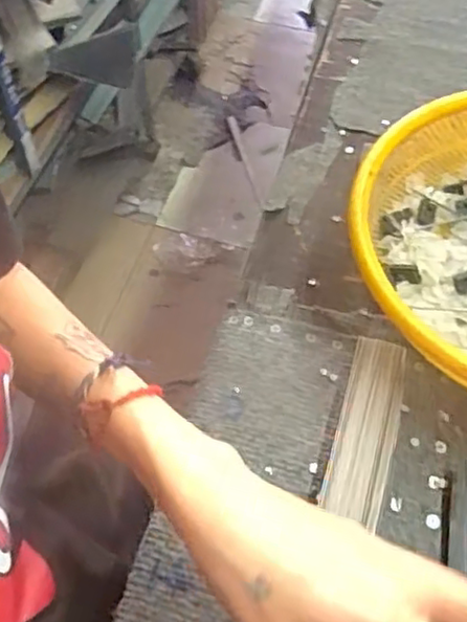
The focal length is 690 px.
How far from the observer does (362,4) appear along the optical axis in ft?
2.116

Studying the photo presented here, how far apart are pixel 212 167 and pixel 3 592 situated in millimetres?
1490

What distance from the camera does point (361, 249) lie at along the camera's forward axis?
0.411 metres

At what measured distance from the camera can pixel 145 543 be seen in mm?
408

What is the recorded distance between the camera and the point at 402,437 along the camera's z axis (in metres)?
0.435

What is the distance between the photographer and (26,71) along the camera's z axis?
95.5 cm

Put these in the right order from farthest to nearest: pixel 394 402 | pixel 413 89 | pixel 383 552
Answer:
pixel 413 89 → pixel 394 402 → pixel 383 552

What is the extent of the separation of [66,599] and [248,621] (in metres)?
0.158

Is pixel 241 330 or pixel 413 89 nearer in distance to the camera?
pixel 241 330

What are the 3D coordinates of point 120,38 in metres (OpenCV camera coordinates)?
(-0.192, -0.464, 1.112)

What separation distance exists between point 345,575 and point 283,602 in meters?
0.028

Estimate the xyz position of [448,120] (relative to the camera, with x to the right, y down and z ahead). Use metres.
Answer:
(0.151, -0.134, 0.475)

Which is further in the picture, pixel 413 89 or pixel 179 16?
pixel 179 16

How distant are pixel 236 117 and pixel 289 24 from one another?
1.440 ft

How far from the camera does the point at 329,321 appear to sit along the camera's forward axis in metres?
0.476

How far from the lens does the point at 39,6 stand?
96.0 cm

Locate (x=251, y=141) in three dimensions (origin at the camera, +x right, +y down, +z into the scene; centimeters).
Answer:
(4.8, -44.7, 177.5)

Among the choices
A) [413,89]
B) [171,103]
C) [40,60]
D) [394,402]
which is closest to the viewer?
[394,402]

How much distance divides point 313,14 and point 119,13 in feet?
2.349

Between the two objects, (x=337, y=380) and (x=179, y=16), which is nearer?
(x=337, y=380)

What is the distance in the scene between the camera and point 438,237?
48.2cm

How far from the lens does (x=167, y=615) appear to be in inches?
15.50

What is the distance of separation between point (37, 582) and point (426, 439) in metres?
0.236
